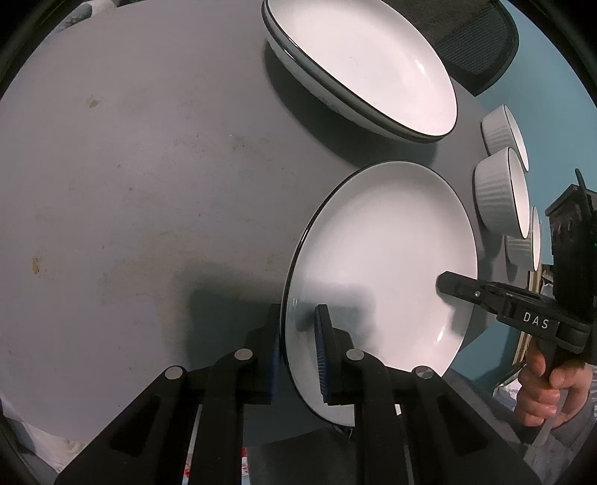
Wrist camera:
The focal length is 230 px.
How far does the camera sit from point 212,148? 10.4 cm.
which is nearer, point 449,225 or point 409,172 Point 409,172.
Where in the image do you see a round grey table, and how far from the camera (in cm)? 149,168, 9.2 cm
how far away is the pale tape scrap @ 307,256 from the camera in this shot This image doesn't seem to have a pale tape scrap in it.
